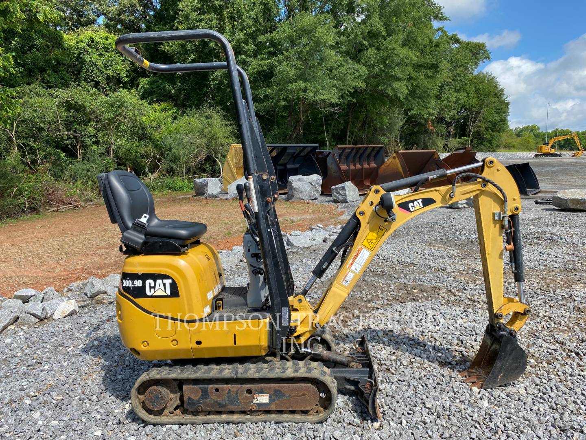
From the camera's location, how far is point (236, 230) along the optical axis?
969 centimetres

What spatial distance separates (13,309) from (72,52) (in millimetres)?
21273

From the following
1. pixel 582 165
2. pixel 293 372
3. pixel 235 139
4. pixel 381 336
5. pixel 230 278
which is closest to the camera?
pixel 293 372

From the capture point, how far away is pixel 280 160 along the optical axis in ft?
51.1

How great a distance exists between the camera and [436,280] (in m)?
5.59

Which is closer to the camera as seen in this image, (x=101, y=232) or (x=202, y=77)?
(x=101, y=232)

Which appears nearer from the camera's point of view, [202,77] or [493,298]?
[493,298]

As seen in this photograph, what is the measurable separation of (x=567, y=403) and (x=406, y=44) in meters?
28.2

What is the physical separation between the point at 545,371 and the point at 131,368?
3678 mm

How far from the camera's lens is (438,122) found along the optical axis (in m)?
41.3

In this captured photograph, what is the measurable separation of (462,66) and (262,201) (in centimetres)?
3968

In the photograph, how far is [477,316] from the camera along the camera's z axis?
4355mm

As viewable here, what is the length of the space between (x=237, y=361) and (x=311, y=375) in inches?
24.9

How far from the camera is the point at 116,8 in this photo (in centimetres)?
2572

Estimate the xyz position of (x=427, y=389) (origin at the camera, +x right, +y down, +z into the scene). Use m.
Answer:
(1.08, 1.36, 3.13)

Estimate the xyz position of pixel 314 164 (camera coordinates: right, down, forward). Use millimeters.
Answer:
(888, -2292, 16125)

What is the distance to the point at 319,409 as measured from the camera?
2.83m

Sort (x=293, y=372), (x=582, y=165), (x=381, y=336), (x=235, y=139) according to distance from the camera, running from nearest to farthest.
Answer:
(x=293, y=372) < (x=381, y=336) < (x=235, y=139) < (x=582, y=165)

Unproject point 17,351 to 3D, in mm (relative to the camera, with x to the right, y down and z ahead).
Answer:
(-2888, 1379, 4062)

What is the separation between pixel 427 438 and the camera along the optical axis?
2.62 m

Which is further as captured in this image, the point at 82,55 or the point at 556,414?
the point at 82,55

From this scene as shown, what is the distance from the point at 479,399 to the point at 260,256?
6.57 feet

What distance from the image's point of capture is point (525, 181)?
3336 millimetres
